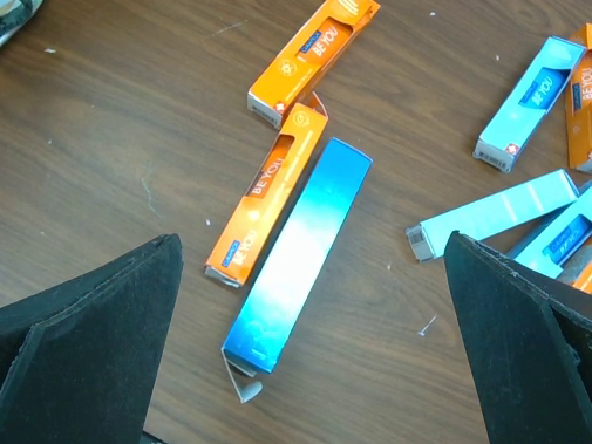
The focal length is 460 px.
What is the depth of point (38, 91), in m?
0.399
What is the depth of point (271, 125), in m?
0.430
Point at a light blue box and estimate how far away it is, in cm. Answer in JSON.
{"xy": [501, 143], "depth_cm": 42.7}
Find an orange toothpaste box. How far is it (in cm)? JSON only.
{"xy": [238, 248], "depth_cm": 35.7}
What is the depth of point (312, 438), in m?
0.363
